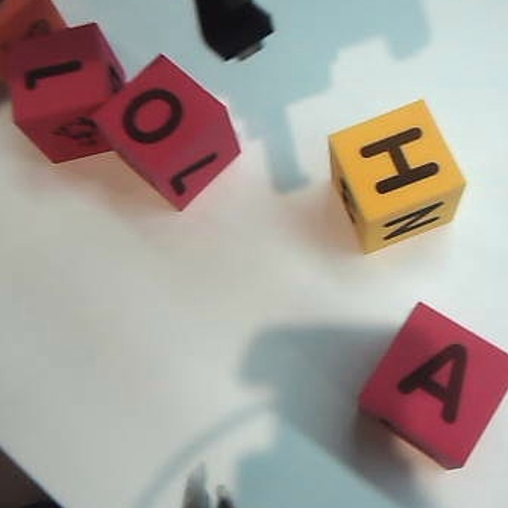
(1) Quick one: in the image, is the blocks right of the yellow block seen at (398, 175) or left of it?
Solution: left
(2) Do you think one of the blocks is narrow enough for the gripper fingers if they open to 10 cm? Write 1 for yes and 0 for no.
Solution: 1
